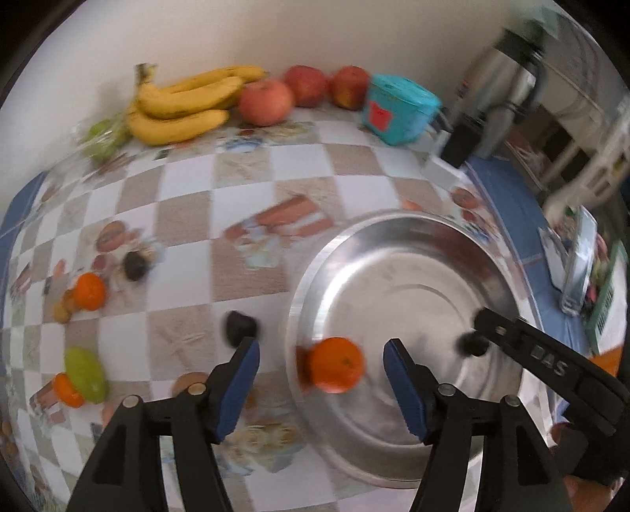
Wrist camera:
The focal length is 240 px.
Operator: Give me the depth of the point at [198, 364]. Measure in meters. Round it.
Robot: 0.17 m, roughly.
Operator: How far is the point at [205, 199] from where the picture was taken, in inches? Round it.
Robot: 9 in, roughly.
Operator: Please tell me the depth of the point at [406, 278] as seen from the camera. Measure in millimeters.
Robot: Close to 216 mm.
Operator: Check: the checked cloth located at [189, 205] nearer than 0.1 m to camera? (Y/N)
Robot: N
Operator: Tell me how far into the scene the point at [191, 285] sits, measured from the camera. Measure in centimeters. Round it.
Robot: The camera is 19 cm from the point at [191, 285].
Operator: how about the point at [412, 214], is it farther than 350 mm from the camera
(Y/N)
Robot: N
